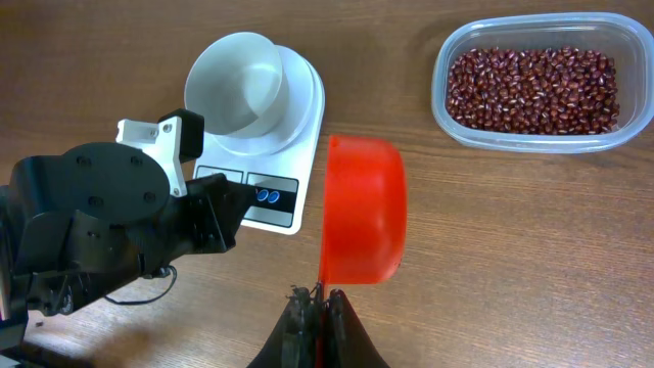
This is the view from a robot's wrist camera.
- sensor-to-orange scoop at (364, 209) distance: 94 mm
- the reddish-brown beans at (534, 87) depth (from camera): 297 mm
- range to the spot at pixel (617, 26): 265 mm
- the spot at pixel (285, 18) distance to camera: 463 mm
- the spot at pixel (221, 75) camera range: 397 mm
- closer to viewer the spot at pixel (383, 52) vs the spot at pixel (83, 301): the spot at pixel (83, 301)
- the spot at pixel (321, 52) camera range: 432 mm
- Distance (the orange scoop at (364, 209), the spot at pixel (83, 301)): 222 mm
